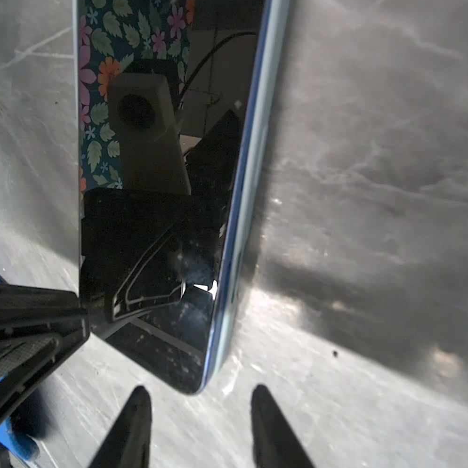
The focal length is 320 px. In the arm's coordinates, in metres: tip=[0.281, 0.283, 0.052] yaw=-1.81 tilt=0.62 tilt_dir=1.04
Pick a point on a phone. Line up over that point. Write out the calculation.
Phone: at (178, 15)
Going straight down, the gripper lands at: (248, 331)
Error right in the picture ~ -0.023 m
Error up in the picture ~ 0.104 m
Picture right, in the arm's axes = (cos(yaw), sin(yaw)) = (cos(-1.81), sin(-1.81)) = (-0.237, -0.972)
Picture up, in the arm's axes = (-sin(yaw), cos(yaw)) = (0.972, -0.237)
Move = error right * picture right + error up * picture up = -0.023 * (-0.237, -0.972) + 0.104 * (0.972, -0.237) = (0.107, -0.002) m
Goal = tip + move = (0.281, 0.283) + (0.107, -0.002) = (0.388, 0.281) m
Distance to move = sqrt(0.107**2 + (-0.002)**2) = 0.107 m
Lined up already (within 0.02 m)? 0.107 >= 0.02, so no
